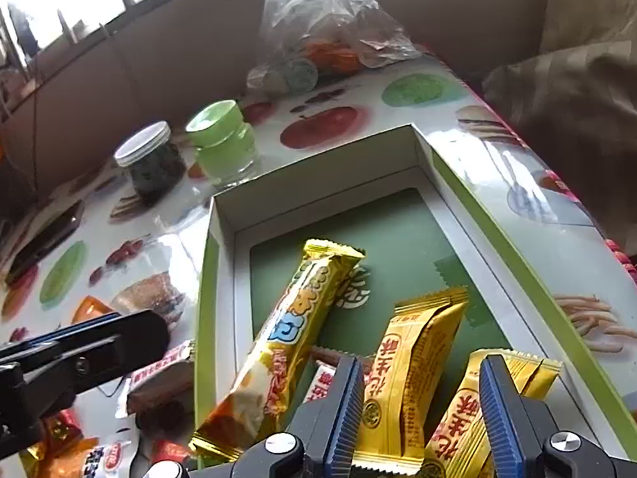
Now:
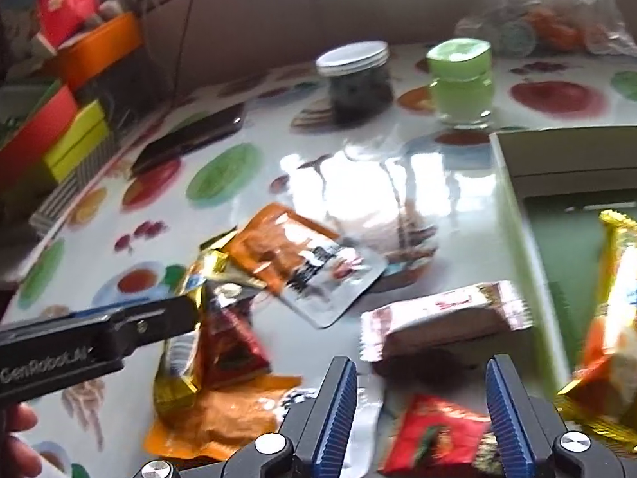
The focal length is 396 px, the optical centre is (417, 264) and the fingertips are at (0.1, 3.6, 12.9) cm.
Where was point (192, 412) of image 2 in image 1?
[43, 476]
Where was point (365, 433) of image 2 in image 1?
[131, 474]
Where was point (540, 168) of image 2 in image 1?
[268, 212]
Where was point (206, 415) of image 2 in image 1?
[50, 477]
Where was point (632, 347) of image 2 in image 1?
[258, 382]
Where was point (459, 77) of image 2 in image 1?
[212, 142]
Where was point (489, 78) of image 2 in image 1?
[243, 132]
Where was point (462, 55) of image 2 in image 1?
[208, 121]
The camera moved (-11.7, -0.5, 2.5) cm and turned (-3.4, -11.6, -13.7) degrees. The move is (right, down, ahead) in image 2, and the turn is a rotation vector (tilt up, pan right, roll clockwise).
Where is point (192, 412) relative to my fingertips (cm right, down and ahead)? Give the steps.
Same point in image 1: (43, 476)
Lens distortion: too large to triangulate
Depth ~ 16.6 cm
Right of the camera ~ -11.4 cm
Down from the camera ~ 7.4 cm
From the fingertips = (right, down, depth) - fingertips = (-11.4, 7.4, 16.6) - (0.1, 3.6, 12.9) = (-11.5, 3.8, 3.7) cm
Would closing now pinch that exact spot? no
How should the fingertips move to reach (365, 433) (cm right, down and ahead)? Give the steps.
Same point in image 1: (131, 474)
Lens distortion: too large to triangulate
Depth ~ 15.8 cm
Right of the camera ~ -2.2 cm
Down from the camera ~ 7.2 cm
From the fingertips = (right, down, depth) - fingertips = (-2.2, 7.2, 15.8) - (0.1, 3.6, 12.9) = (-2.3, 3.6, 2.9) cm
Would closing now pinch that exact spot? no
